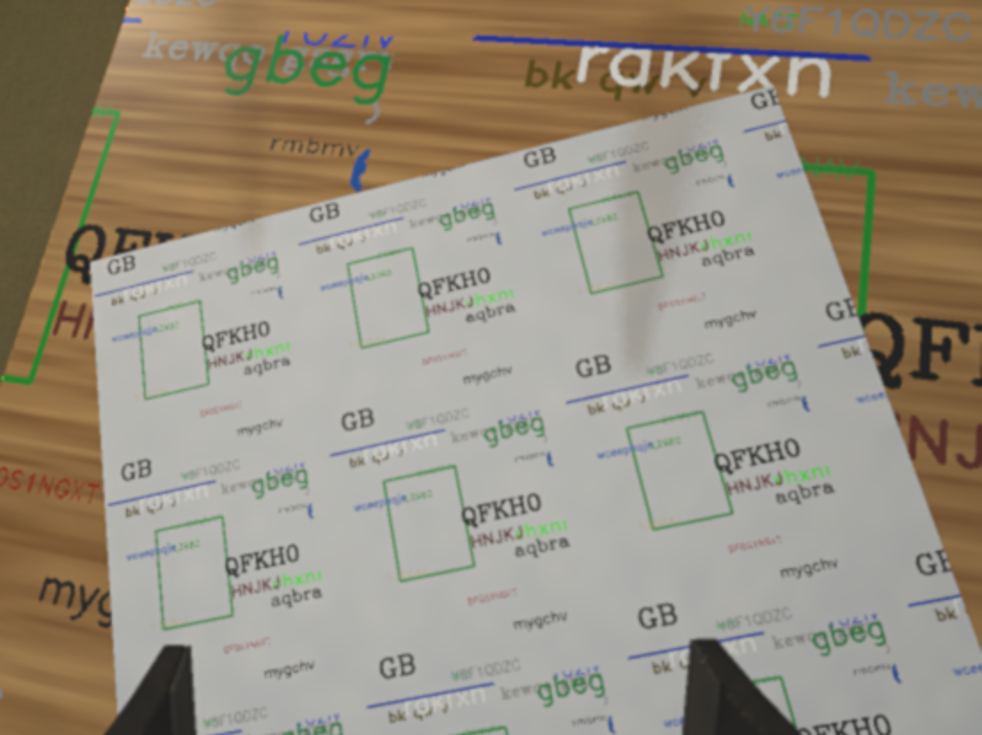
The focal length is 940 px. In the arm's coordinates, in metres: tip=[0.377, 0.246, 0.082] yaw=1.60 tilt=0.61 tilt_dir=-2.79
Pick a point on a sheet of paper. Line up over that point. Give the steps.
Sheet of paper: pixel (524, 474)
Spot straight below the gripper: (483, 690)
Offset right in the picture ~ 0.013 m
Offset up in the picture ~ 0.053 m
Picture right, in the arm's axes = (cos(yaw), sin(yaw)) = (cos(1.60), sin(1.60)) = (-0.029, 1.000)
Picture up, in the arm's axes = (-sin(yaw), cos(yaw)) = (-1.000, -0.029)
Move = offset right * picture right + offset up * picture up = 0.013 * (-0.029, 1.000) + 0.053 * (-1.000, -0.029) = (-0.053, 0.011) m
Target = tip + move = (0.377, 0.246) + (-0.053, 0.011) = (0.324, 0.257) m
Length of the move = sqrt((-0.053)**2 + 0.011**2) = 0.054 m
Lined up already (within 0.02 m)? 0.054 >= 0.02, so no
